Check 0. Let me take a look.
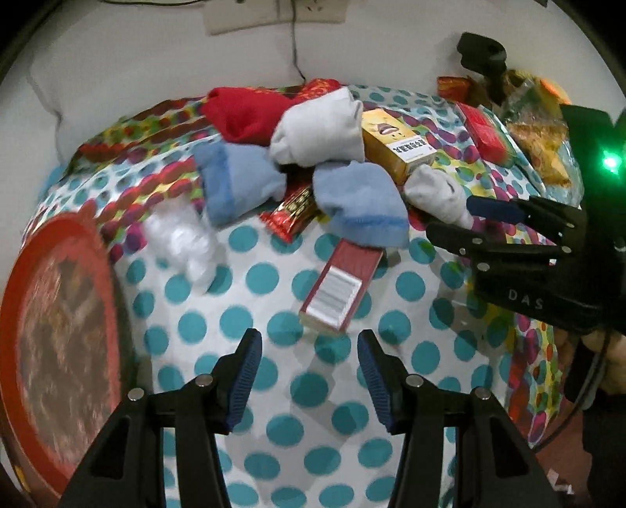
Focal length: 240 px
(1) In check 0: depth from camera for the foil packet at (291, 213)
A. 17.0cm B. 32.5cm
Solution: A
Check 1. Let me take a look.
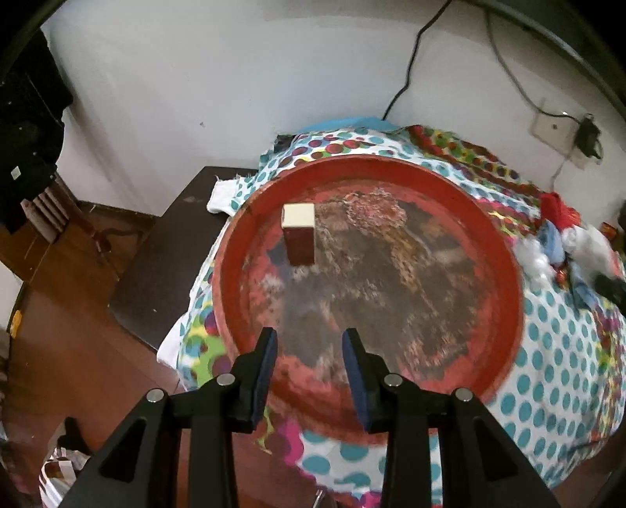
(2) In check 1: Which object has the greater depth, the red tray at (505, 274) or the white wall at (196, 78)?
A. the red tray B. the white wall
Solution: B
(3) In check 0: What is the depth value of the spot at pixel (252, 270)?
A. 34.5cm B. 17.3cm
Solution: B
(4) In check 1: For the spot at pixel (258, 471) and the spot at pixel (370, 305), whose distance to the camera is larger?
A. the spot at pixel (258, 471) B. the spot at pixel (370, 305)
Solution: A
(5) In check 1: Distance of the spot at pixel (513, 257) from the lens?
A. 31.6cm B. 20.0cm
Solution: B
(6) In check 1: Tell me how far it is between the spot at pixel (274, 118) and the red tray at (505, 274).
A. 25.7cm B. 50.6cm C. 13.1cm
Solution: B
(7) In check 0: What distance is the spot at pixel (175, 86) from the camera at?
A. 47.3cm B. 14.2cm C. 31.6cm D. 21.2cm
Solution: D
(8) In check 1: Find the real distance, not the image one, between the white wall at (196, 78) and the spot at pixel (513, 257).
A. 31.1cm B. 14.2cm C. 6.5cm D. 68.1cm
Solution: D
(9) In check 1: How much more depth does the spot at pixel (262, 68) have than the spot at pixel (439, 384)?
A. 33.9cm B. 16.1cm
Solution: B
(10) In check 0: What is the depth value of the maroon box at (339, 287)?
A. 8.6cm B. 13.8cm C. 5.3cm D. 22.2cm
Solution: B
